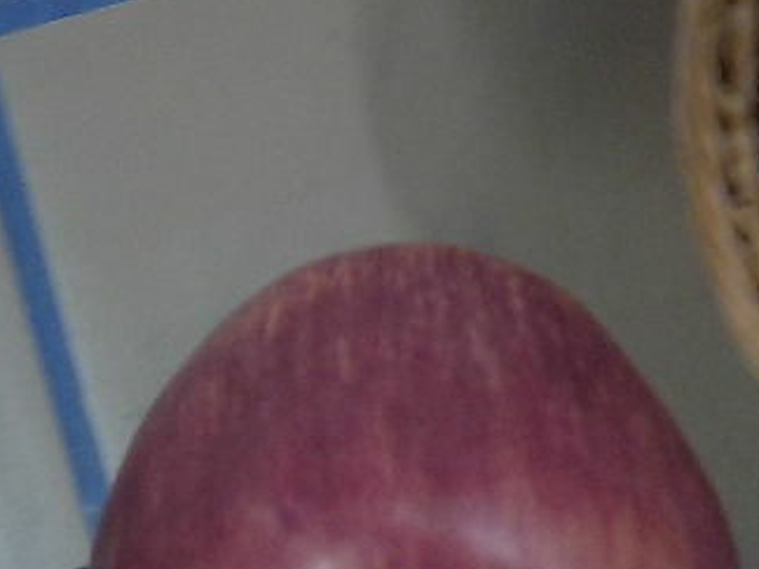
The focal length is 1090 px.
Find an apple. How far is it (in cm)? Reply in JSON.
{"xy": [413, 537], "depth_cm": 12.1}
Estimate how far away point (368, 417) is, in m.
0.129
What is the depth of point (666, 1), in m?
0.306
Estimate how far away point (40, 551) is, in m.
0.319
